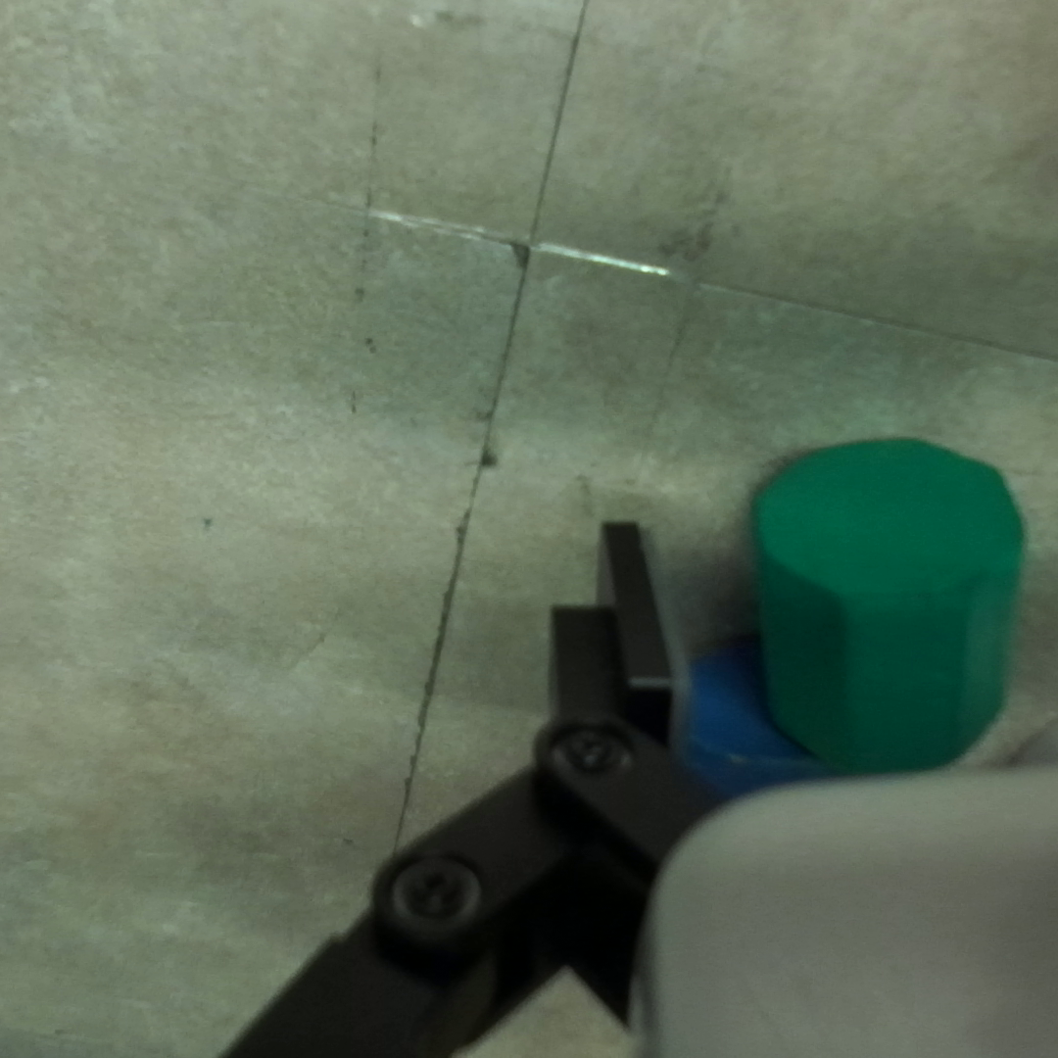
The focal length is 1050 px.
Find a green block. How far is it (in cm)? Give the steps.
Pixel: (890, 606)
Edges: (758, 613), (1018, 599)
Apparent size = sqrt((1018 - 758)**2 + (613 - 599)**2) = 260 px
Physical size ~ 3.7 cm
Distance from the camera = focal length * physical size / apparent size = 1050 * 3.7 / 260 = 14.9 cm
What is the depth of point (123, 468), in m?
0.190
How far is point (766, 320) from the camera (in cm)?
16.0
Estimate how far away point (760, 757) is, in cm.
18.0
